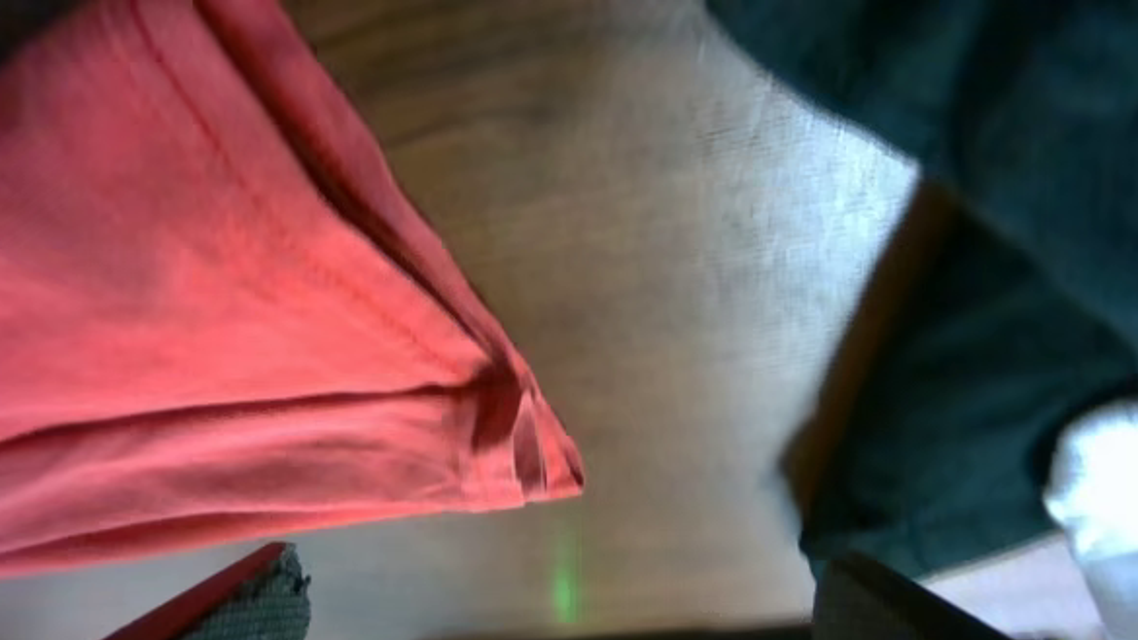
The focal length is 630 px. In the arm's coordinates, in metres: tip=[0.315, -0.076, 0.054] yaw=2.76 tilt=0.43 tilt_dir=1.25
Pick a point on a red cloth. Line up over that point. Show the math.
Red cloth: pixel (236, 368)
Going straight down, the gripper lands at: (552, 284)
Error right in the picture ≈ -0.070 m
Error up in the picture ≈ -0.012 m
Picture right, in the arm's axes = (cos(yaw), sin(yaw)) = (cos(2.76), sin(2.76)) = (-0.928, 0.372)
Picture up, in the arm's axes = (-sin(yaw), cos(yaw)) = (-0.372, -0.928)
Move = error right × picture right + error up × picture up = -0.070 × (-0.928, 0.372) + (-0.012) × (-0.372, -0.928) = (0.069, -0.015) m
Target = tip + move = (0.315, -0.076) + (0.069, -0.015) = (0.384, -0.091) m
Length of the move = √(0.069² + (-0.015)²) = 0.071 m
Lined up before moving (within 0.02 m)? 0.071 ≥ 0.02, so no
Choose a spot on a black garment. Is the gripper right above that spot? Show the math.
Black garment: pixel (1026, 94)
Going straight down, the gripper lands at: (552, 284)
Error right in the picture ≈ 0.064 m
Error up in the picture ≈ 0.054 m
Picture right, in the arm's axes = (cos(yaw), sin(yaw)) = (cos(2.76), sin(2.76)) = (-0.928, 0.372)
Picture up, in the arm's axes = (-sin(yaw), cos(yaw)) = (-0.372, -0.928)
Move = error right × picture right + error up × picture up = 0.064 × (-0.928, 0.372) + 0.054 × (-0.372, -0.928) = (-0.079, -0.026) m
Target = tip + move = (0.315, -0.076) + (-0.079, -0.026) = (0.236, -0.102) m
Length of the move = √((-0.079)² + (-0.026)²) = 0.083 m
Lined up (within 0.02 m)? 0.083 ≥ 0.02, so no
